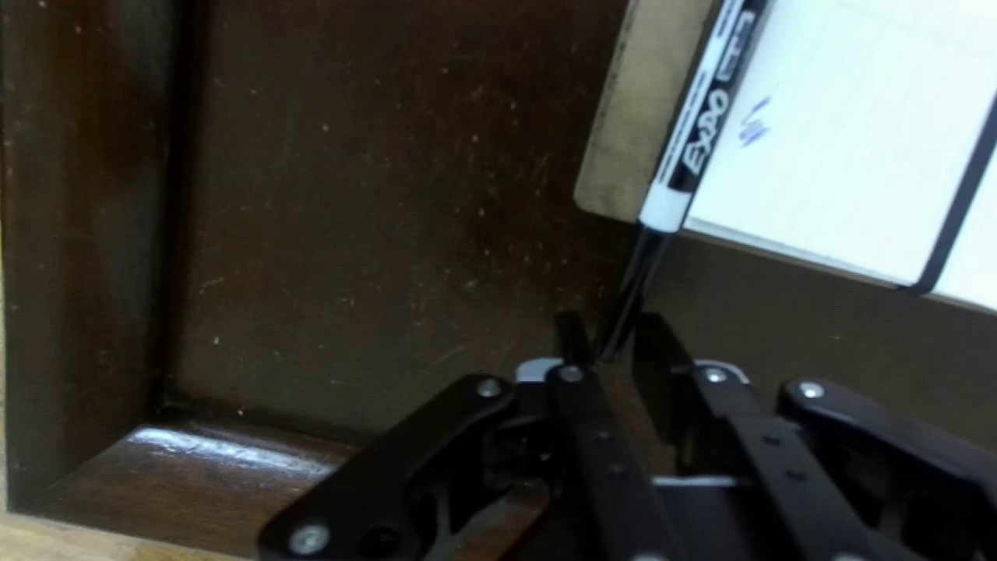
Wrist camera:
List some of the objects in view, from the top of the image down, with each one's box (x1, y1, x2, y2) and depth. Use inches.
1. white notebook: [685, 0, 997, 309]; 5.9 in
2. dark wooden tray: [2, 0, 627, 555]; 7.1 in

